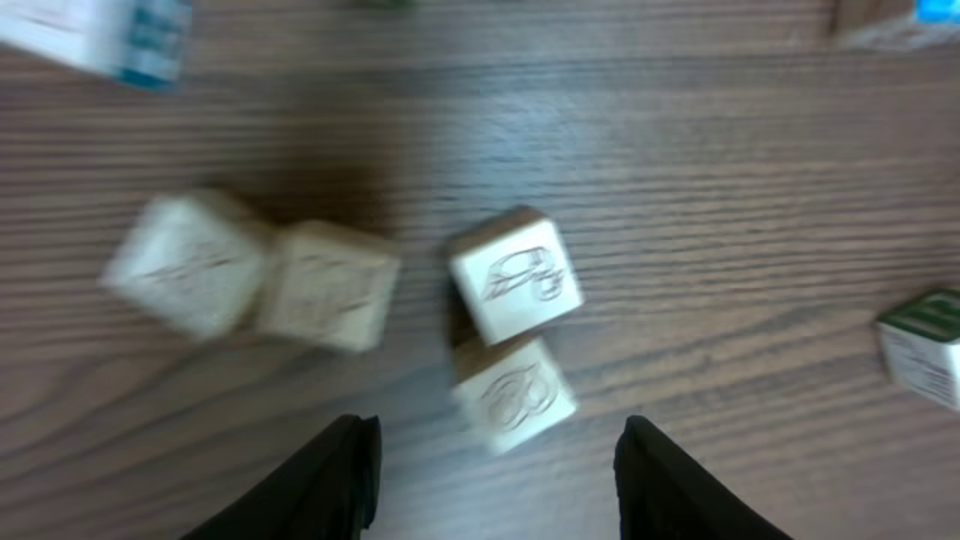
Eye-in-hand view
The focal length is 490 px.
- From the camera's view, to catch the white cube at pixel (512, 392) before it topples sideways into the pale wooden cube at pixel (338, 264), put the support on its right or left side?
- left
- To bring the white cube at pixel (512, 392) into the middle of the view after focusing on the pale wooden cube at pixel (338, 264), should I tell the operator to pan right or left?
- right
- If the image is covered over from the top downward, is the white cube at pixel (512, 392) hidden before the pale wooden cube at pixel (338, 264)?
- no
